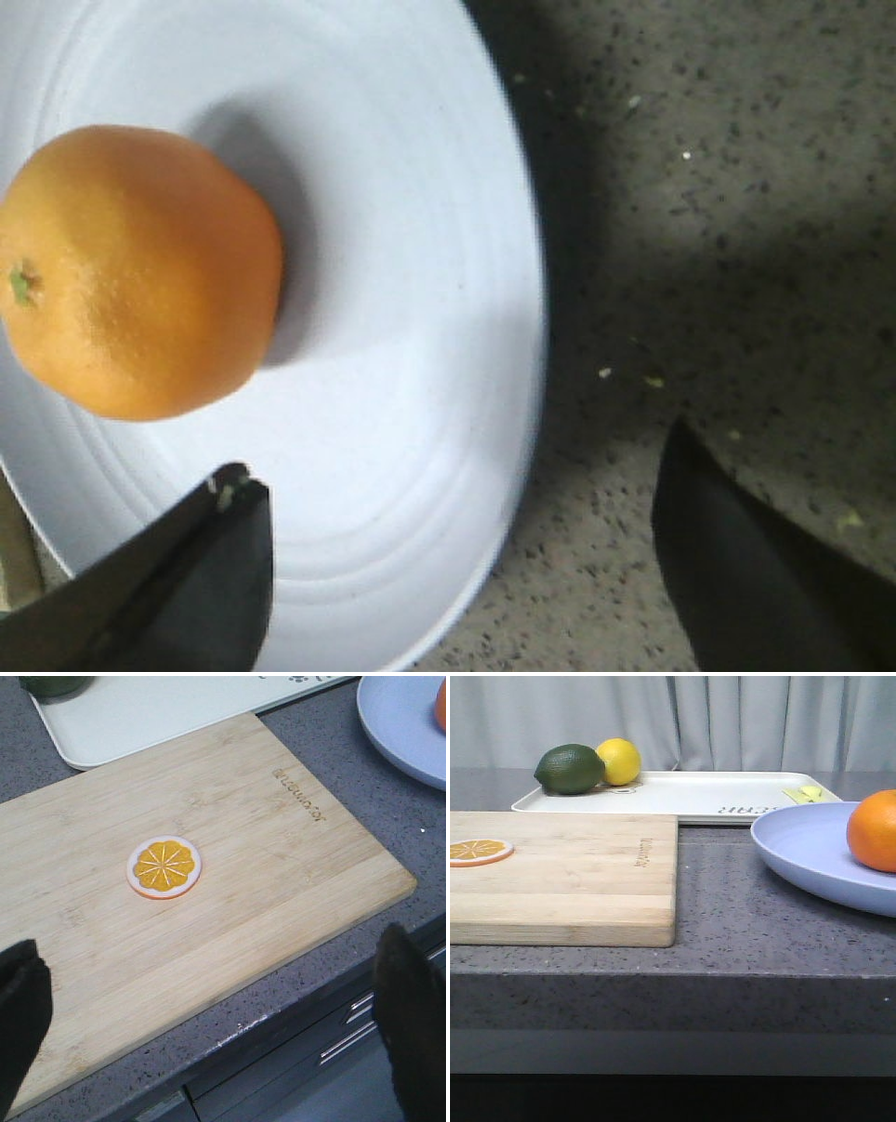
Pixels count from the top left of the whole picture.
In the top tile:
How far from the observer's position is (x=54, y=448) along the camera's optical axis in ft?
0.824

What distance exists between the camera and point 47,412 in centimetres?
25.3

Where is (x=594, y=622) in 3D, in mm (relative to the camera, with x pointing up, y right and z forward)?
(-73, 36, 167)

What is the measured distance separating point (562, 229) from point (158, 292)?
3.62 inches

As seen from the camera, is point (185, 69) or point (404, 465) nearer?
point (404, 465)

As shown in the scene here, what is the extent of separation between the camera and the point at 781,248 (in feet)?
0.446

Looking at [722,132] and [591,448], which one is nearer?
[722,132]

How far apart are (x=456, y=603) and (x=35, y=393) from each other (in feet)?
0.608

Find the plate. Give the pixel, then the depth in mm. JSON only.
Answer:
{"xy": [406, 349], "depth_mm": 181}

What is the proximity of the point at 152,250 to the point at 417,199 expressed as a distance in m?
0.063

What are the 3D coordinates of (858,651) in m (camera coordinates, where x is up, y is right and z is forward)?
(-0.030, 0.037, 0.062)

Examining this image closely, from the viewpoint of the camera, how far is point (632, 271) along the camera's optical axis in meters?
0.151

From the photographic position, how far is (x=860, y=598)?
0.071m

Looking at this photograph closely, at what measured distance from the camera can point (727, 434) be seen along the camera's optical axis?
146 millimetres

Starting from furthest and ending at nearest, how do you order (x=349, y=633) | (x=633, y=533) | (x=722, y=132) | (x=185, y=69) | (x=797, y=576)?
(x=185, y=69) > (x=349, y=633) > (x=633, y=533) > (x=722, y=132) > (x=797, y=576)

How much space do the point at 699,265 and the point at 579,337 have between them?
31 mm

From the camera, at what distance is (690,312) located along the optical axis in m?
0.146

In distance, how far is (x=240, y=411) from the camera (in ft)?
0.719
